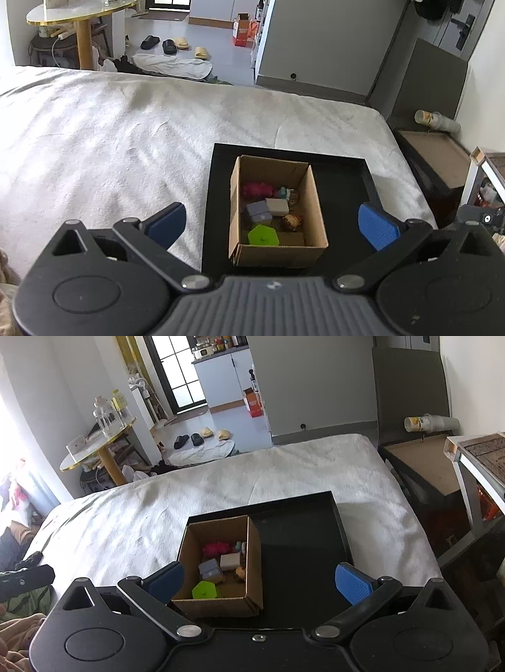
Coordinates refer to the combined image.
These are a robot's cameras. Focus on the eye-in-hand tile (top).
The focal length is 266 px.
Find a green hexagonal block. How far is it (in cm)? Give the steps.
Location: (262, 235)
Endpoints: (247, 235), (277, 235)
Apparent size = 277 - 247 = 30 px
Physical size ~ 5.4 cm
Distance from the camera = focal length * physical size / apparent size = 266 * 5.4 / 30 = 47.9 cm
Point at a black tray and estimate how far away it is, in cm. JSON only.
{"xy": [366, 173], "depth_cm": 71.2}
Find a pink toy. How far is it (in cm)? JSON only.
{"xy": [255, 189], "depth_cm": 56.4}
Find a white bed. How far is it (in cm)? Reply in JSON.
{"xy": [116, 134], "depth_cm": 65.9}
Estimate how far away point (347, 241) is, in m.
0.554
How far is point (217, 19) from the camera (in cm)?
283.3
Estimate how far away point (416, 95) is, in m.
1.083
